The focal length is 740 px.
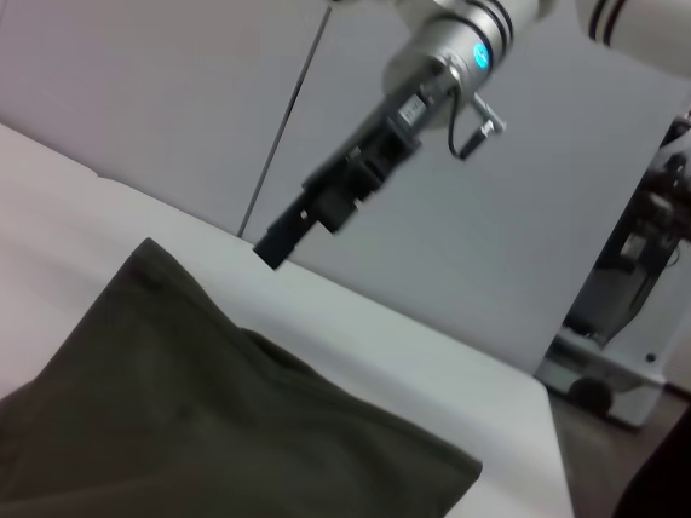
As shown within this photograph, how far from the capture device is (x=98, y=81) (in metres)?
0.883

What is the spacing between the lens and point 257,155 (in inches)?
34.08

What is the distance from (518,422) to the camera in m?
0.697

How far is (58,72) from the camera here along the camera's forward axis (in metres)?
0.890

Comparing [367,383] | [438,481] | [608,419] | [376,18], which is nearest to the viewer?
[438,481]

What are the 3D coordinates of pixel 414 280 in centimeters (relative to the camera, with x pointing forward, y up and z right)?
(86.9, -2.5, 8.1)

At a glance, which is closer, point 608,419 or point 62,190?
point 62,190

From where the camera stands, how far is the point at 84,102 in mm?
893

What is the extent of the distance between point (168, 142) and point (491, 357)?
46.1cm

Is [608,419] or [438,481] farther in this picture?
[608,419]

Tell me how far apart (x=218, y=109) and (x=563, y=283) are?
0.444 metres

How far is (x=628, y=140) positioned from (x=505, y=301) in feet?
0.715

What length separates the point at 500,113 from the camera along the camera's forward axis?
0.811m

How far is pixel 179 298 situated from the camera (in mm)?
383

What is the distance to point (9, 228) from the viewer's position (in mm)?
625

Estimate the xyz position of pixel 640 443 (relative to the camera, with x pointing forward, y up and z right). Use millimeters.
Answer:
(2374, -588, 936)

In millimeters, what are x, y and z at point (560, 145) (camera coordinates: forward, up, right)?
(808, 122, 232)

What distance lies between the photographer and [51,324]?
0.496 m

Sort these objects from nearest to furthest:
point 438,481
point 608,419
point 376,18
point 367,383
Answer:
point 438,481 < point 367,383 < point 376,18 < point 608,419

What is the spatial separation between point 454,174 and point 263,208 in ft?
0.746

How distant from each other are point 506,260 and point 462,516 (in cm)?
40.8

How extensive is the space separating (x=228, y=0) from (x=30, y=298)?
0.454m

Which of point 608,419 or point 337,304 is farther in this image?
point 608,419
